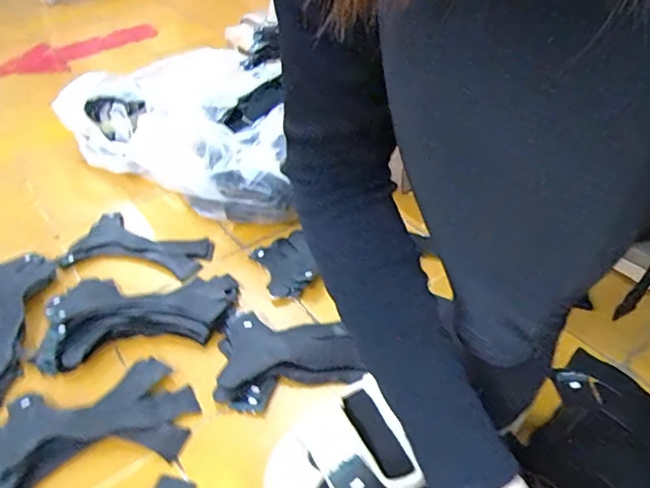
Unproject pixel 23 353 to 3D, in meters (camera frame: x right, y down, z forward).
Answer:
(-0.334, 0.121, 0.549)

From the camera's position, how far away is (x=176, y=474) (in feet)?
1.49

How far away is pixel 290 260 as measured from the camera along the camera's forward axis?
65.6 centimetres

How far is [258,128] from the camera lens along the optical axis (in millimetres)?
719

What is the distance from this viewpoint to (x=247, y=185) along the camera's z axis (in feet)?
2.13

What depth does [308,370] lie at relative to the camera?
525 mm

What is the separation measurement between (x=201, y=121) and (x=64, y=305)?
0.40 m

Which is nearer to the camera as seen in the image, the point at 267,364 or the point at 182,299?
the point at 267,364

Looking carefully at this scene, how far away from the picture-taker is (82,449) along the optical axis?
464 mm

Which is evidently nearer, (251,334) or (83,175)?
(251,334)

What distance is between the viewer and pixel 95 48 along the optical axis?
1435 mm

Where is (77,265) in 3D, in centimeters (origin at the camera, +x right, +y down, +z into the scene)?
(-32.8, 2.8, 65.9)

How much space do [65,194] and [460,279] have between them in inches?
29.66

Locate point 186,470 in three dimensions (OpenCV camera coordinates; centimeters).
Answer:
(-12.7, 20.6, 45.8)

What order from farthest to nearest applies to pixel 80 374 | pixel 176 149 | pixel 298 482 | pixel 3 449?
pixel 176 149 → pixel 80 374 → pixel 3 449 → pixel 298 482

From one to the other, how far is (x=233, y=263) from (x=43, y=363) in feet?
0.81

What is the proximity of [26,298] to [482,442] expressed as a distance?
21.42 inches

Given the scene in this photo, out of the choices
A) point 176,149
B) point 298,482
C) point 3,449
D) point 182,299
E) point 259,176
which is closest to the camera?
point 298,482

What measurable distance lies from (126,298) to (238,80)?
494mm

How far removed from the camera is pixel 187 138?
83.8cm

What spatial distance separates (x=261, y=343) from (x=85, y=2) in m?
1.75

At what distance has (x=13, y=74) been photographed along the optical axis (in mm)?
1298
